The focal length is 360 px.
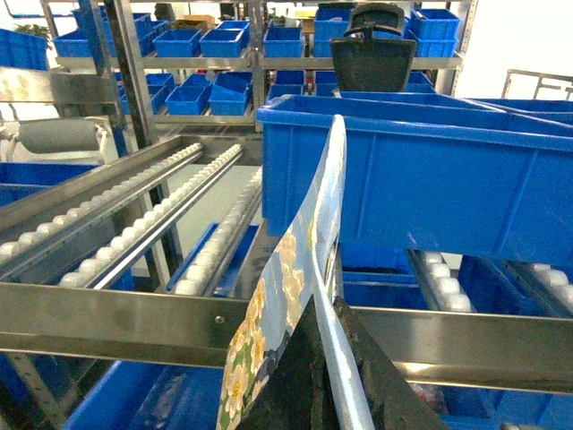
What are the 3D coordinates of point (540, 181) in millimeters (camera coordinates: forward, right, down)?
(437, 300, -51)

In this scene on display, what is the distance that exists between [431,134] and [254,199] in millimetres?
445

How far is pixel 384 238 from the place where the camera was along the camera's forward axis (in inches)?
19.45

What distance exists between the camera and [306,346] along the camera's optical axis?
74mm

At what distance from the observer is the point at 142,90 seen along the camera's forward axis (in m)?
1.078

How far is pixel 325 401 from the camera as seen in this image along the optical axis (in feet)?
0.216

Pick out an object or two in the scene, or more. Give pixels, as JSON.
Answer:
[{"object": "flower-printed panel", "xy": [300, 270]}]

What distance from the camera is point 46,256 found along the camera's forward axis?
592mm

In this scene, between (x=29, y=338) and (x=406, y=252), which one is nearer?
(x=29, y=338)

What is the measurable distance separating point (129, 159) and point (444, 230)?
842mm

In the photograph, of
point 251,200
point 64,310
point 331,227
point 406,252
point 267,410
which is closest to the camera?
point 267,410

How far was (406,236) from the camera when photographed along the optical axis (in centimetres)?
48.7

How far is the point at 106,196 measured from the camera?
778 millimetres

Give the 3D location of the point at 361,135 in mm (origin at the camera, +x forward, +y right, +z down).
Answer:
(439, 82, -107)

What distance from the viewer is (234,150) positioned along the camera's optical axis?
3.942 feet

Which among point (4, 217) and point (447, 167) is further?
point (4, 217)

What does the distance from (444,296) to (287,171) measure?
0.261 meters

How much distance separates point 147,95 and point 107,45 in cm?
17.6
